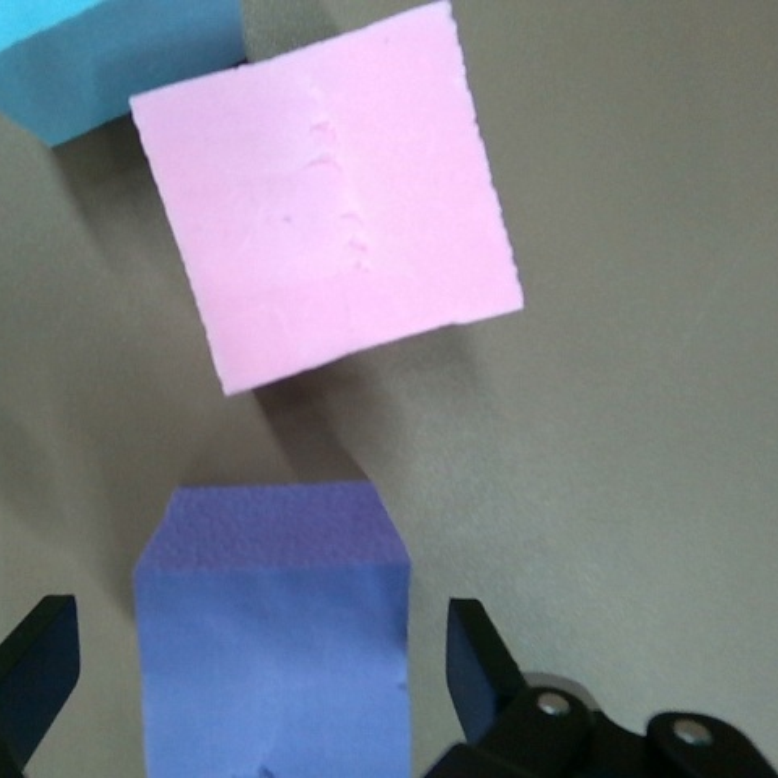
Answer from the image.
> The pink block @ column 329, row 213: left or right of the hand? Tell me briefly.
right
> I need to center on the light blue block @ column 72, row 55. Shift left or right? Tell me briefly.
Going by the photo, left.
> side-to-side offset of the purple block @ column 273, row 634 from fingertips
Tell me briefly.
Best guess: 4 mm to the right.
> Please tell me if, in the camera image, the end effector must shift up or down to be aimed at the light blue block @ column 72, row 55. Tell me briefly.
Up, in the image.
